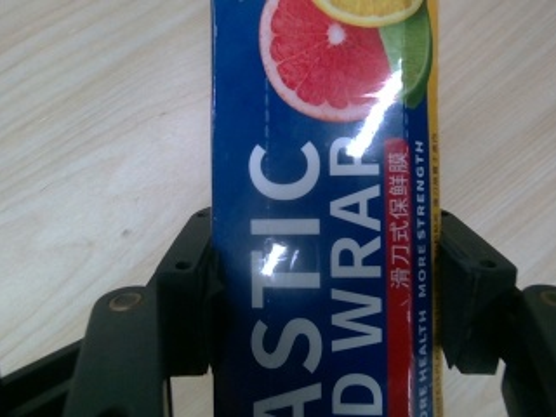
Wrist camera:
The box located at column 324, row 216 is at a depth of 0.067m.
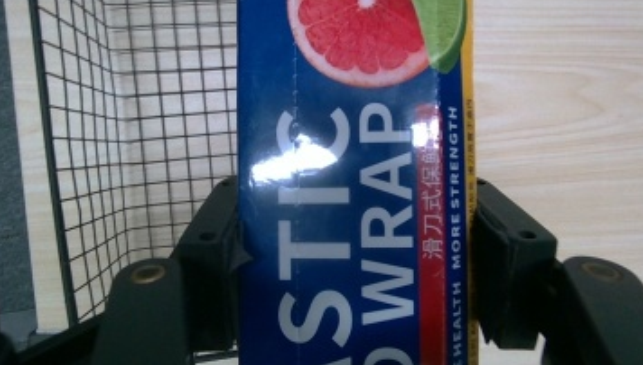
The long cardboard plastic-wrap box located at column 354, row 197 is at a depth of 0.068m.
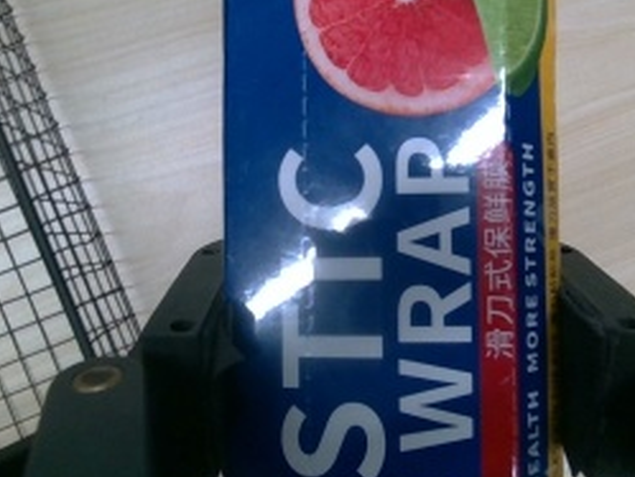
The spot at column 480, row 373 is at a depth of 0.067m.
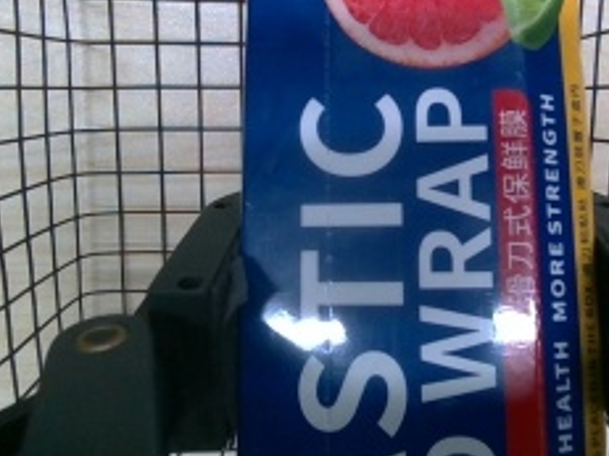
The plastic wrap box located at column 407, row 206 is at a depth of 0.066m.
